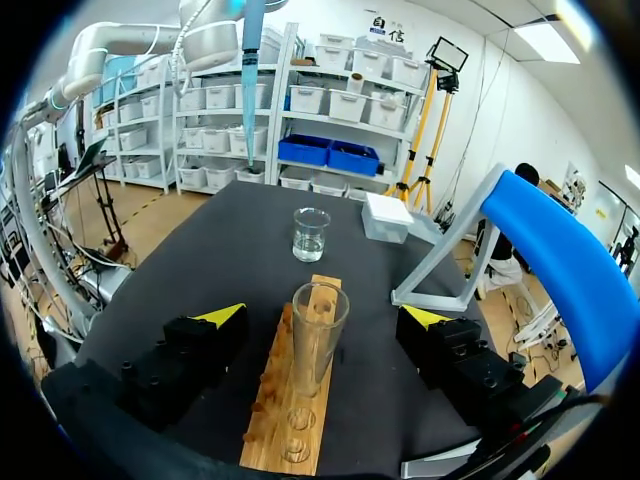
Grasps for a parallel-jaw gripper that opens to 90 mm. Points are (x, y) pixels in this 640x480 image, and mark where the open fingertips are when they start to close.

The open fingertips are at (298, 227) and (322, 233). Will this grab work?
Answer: No

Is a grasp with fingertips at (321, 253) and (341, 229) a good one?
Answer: No

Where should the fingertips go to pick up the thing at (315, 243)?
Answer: [[287, 228], [333, 235]]

